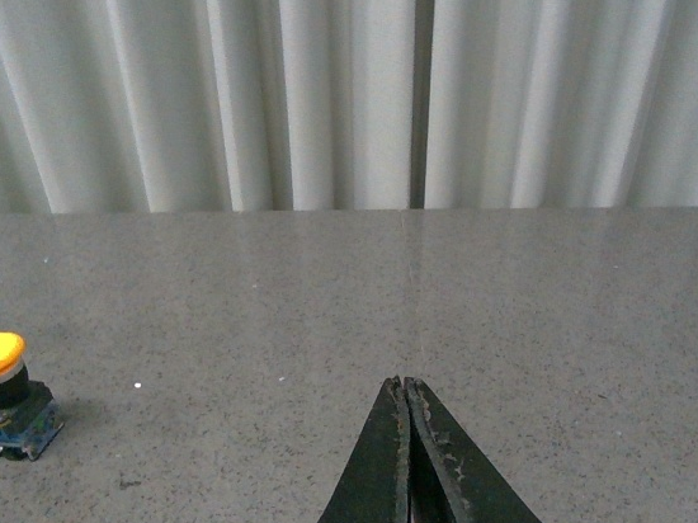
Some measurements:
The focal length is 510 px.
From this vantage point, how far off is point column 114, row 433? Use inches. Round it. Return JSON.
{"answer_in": 13}

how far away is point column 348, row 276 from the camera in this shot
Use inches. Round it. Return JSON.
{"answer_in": 20}

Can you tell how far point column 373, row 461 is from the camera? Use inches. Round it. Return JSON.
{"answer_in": 3}

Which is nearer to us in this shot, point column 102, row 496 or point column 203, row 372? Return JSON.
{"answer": "point column 102, row 496"}

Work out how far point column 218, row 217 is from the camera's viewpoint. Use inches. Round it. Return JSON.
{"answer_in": 26}

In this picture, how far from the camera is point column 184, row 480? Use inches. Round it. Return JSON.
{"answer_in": 12}

